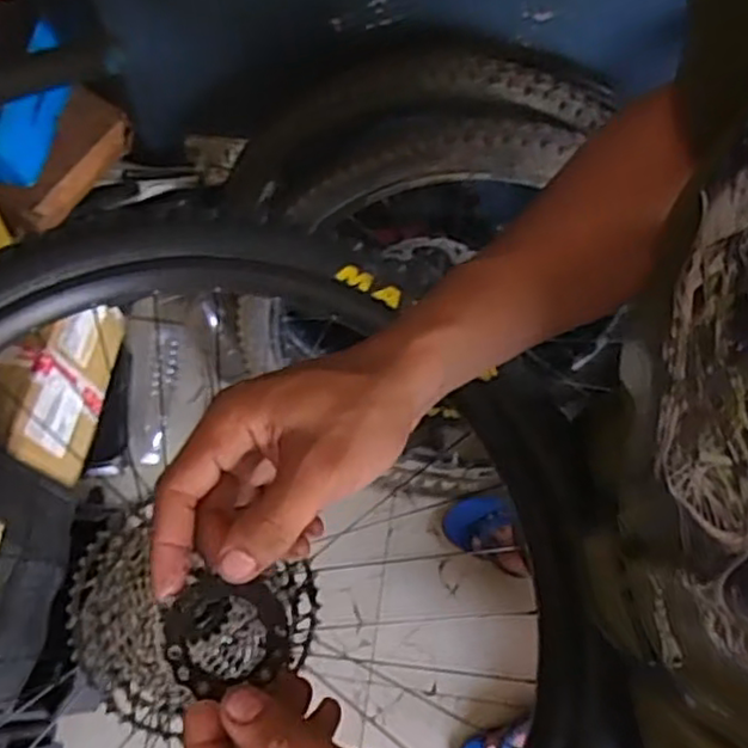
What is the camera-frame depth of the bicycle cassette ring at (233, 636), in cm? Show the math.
Edges: (162, 636), (289, 636)
True span parallel to the image plane: about 5.5 cm
Span in pixels = 289 - 162 = 127 px
Focal length: about 780 px
Depth = focal length * true span / span in pixels = 780 * 5.5 / 127 = 33.8 cm
